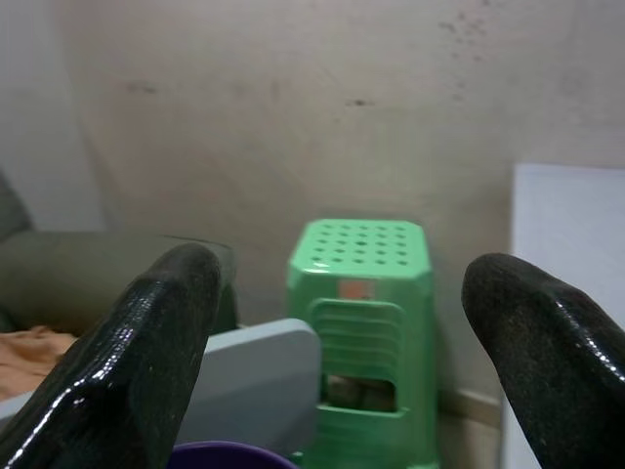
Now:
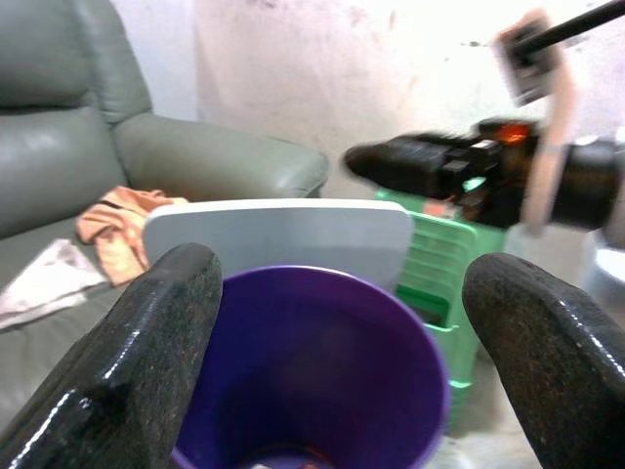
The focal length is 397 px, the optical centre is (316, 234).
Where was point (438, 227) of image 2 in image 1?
[361, 309]
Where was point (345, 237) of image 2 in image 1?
[240, 377]
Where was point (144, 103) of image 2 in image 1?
[18, 221]
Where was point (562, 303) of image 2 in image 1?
on the gripper
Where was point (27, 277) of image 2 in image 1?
out of view
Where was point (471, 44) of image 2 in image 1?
[357, 103]
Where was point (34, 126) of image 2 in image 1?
out of view
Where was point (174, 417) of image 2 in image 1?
on the gripper
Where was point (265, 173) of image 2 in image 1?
hidden
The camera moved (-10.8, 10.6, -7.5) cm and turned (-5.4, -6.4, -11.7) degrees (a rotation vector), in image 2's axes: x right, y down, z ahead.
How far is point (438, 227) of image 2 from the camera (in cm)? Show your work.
In image 1: (361, 309)
Lens distortion: small
Corrected for the turn = (361, 309) rotated by (5.4, 6.4, 11.7) degrees = (393, 284)
Parallax in y = 284 - 227 = 57 px
Pixels from centre = 284 - 234 = 50 px
Depth = (focal length · move down - pixels from centre · move ahead) / parallax = (397 · 10.6 - 50 · (-7.5)) / 57 = (4208.2 - (-375)) / 57 = 4583.2 / 57 = 80.4 cm
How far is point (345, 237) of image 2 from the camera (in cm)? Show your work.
In image 1: (240, 377)
Lens distortion: small
Corrected for the turn = (240, 377) rotated by (5.4, 6.4, 11.7) degrees = (264, 321)
Parallax in y = 321 - 237 = 84 px
Pixels from centre = 321 - 234 = 87 px
Depth = (focal length · move down - pixels from centre · move ahead) / parallax = (397 · 10.6 - 87 · (-7.5)) / 84 = (4208.2 - (-652.5)) / 84 = 4860.7 / 84 = 57.9 cm
